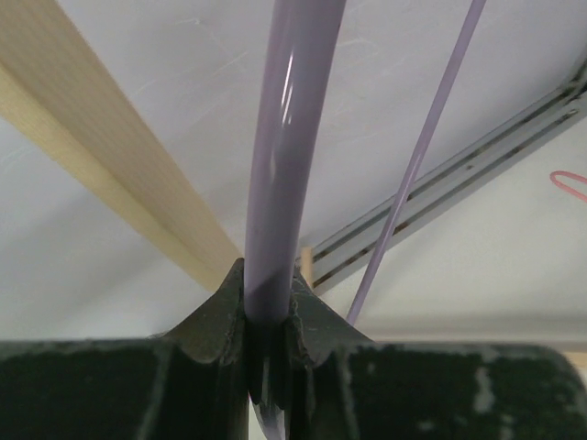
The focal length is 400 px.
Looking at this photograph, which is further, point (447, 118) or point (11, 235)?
point (447, 118)

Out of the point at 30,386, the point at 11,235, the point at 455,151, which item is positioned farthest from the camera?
the point at 455,151

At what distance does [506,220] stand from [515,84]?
0.579ft

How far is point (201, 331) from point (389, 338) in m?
0.428

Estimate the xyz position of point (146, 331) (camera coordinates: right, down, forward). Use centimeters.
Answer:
(-19.5, 14.7, 50.8)

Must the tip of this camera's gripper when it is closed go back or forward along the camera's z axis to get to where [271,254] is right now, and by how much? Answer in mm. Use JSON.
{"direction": "back", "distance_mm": 67}

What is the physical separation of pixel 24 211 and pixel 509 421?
30.6cm

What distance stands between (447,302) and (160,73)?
0.405 meters

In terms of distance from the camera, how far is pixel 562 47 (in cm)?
51.3

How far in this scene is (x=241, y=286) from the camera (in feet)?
0.363

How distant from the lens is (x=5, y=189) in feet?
0.784

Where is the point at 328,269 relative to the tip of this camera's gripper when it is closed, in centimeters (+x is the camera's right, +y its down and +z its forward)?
(5.7, 4.9, 39.4)

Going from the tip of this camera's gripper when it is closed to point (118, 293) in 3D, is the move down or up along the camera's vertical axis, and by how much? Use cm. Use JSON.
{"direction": "down", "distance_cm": 5.9}

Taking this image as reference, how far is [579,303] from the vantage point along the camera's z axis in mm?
458

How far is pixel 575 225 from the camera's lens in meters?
0.496

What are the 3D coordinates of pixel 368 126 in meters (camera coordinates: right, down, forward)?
(0.076, -0.096, 0.412)

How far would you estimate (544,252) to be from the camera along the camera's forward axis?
0.488 m

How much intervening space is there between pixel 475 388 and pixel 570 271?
0.540 meters

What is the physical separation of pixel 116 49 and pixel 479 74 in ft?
1.293

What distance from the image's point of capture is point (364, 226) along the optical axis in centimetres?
57.1

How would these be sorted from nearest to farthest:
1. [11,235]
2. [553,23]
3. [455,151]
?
[11,235] → [553,23] → [455,151]

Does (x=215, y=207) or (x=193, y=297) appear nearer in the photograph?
(x=215, y=207)

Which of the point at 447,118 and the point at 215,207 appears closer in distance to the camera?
the point at 215,207

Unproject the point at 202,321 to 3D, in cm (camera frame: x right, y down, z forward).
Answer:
(-2.1, 2.3, 8.7)

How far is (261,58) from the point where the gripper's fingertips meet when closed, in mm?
179

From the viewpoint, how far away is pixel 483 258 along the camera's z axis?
0.496 meters

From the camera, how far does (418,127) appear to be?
47.3 centimetres
